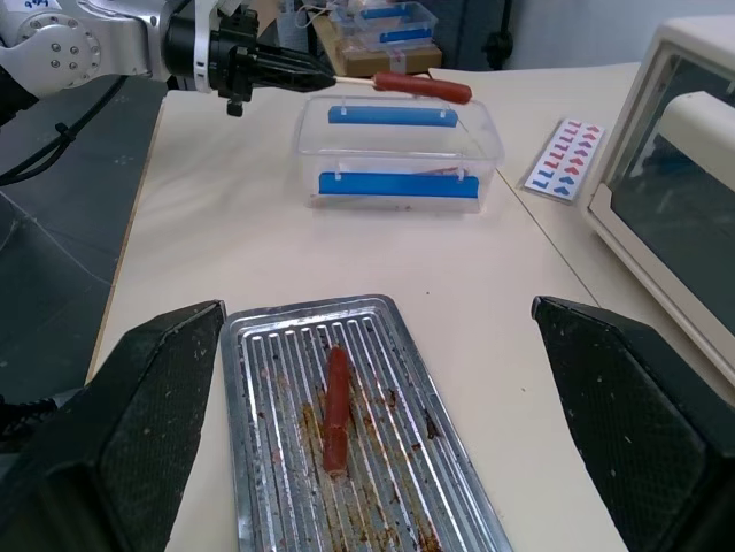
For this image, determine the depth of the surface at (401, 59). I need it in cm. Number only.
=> 122.7
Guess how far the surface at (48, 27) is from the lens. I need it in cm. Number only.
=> 30.2
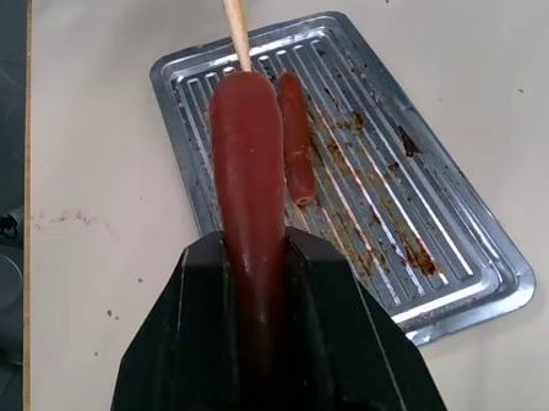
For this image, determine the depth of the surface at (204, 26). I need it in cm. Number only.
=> 33.2
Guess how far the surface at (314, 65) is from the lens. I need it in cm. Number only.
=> 30.2
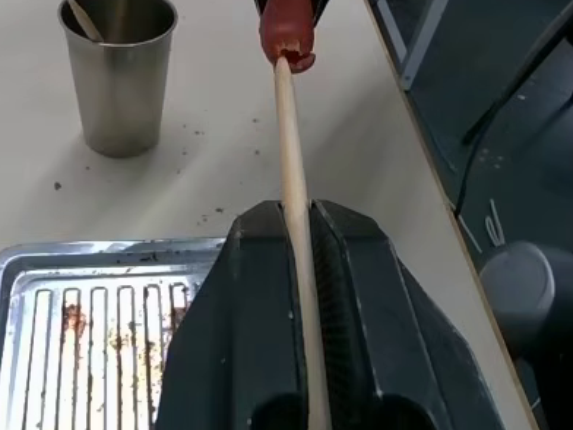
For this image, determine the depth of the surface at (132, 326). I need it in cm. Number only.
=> 24.6
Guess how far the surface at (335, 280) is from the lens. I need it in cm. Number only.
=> 7.4
